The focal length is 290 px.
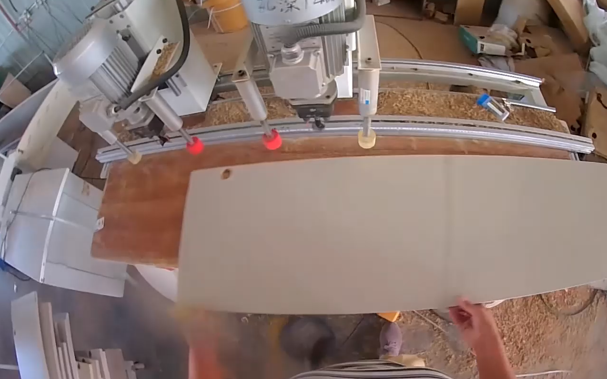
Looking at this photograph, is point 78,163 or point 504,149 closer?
point 504,149

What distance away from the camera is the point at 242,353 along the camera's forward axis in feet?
4.07

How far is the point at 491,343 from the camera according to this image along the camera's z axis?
0.41m

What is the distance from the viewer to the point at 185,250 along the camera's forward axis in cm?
67.7

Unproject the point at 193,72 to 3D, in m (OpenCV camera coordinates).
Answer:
(-0.329, -0.348, 0.771)

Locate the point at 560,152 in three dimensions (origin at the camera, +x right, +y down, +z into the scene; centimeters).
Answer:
(77.3, -14.2, 63.1)

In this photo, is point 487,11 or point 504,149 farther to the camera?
point 487,11

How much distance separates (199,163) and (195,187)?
10.7 cm

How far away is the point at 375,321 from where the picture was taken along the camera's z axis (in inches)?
47.92

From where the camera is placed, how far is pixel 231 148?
81.2cm

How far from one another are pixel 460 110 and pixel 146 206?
95.5cm

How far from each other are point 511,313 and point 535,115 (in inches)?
39.28

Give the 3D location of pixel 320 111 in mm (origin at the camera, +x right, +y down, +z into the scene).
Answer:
(34, -166, 601)

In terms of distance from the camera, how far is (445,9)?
7.103 feet

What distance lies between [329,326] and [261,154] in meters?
0.95

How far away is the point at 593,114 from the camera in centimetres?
102.9

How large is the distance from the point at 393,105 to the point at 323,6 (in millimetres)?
459

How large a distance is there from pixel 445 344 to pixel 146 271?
129.6cm

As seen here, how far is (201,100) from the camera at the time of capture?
823 millimetres

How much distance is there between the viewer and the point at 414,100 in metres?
0.75
